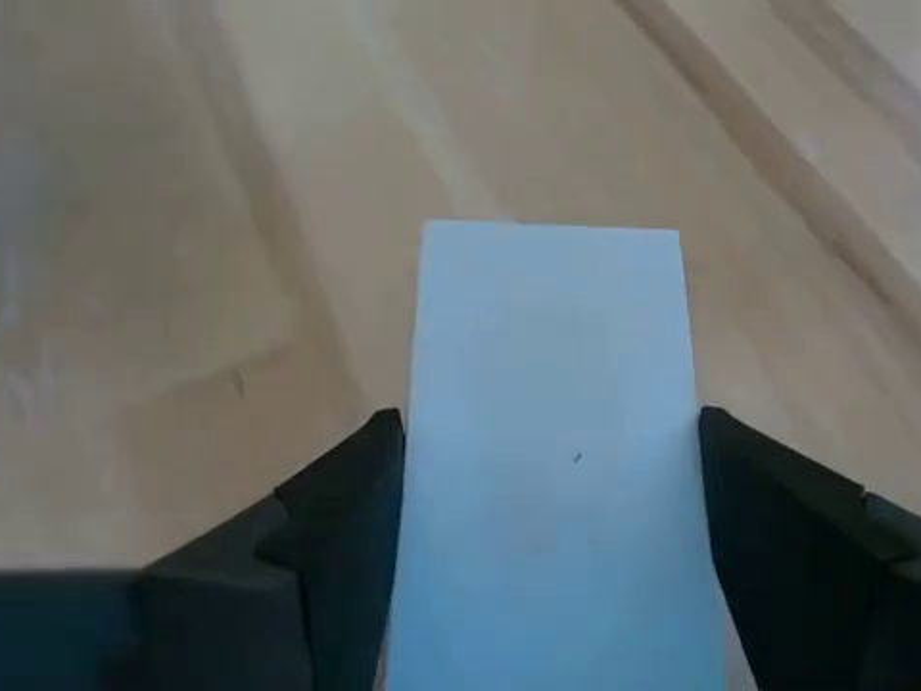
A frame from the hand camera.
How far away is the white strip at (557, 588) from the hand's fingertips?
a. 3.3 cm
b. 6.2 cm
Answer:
a.
